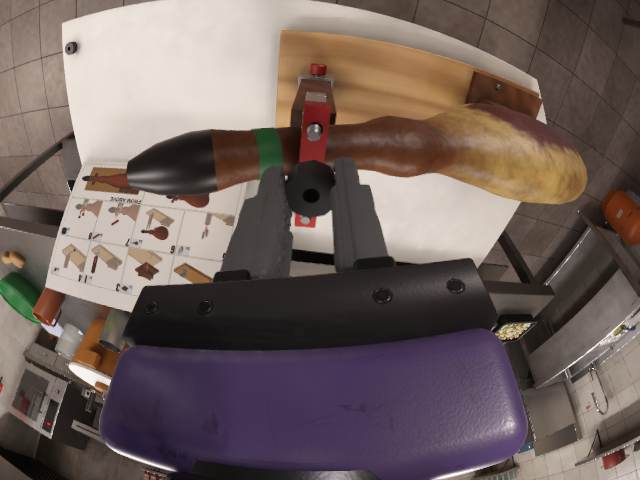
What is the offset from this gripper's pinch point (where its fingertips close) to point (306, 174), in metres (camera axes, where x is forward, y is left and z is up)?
(-0.018, 0.002, 0.001)

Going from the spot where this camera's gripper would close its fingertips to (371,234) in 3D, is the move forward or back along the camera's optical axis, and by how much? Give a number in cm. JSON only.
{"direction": "back", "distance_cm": 5.8}

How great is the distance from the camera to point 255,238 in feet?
0.32

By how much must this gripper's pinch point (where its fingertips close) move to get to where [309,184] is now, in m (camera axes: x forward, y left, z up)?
(-0.014, 0.001, -0.003)

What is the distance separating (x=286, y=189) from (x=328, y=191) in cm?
2.1

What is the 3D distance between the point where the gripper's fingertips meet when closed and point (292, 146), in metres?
0.05

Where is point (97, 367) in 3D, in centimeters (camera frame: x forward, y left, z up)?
(67.6, 74.4, -42.6)

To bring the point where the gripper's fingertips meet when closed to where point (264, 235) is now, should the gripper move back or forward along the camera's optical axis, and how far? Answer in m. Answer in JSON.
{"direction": "back", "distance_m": 0.050}

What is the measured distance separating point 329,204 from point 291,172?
0.084 ft

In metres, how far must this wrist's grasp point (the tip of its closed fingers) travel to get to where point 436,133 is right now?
0.15

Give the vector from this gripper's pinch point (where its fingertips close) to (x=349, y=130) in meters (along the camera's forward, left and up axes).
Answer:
(0.056, -0.027, 0.054)

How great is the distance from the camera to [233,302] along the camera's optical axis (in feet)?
0.22

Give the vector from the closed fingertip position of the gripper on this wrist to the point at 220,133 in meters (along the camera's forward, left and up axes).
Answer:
(0.023, 0.063, 0.042)

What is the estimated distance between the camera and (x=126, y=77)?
386 millimetres

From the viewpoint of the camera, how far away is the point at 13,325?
1595 millimetres

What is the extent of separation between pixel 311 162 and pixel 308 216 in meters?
0.03

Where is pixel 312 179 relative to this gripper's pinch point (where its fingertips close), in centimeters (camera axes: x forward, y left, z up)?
(-1.6, -0.1, -0.1)

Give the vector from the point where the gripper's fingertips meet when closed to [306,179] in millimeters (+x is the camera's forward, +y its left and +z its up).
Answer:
(-16, 2, -1)

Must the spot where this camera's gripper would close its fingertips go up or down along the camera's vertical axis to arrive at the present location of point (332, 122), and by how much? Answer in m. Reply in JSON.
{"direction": "up", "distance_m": 0.074}

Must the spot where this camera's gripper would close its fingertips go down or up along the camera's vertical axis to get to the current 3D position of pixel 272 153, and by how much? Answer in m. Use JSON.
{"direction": "up", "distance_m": 0.028}
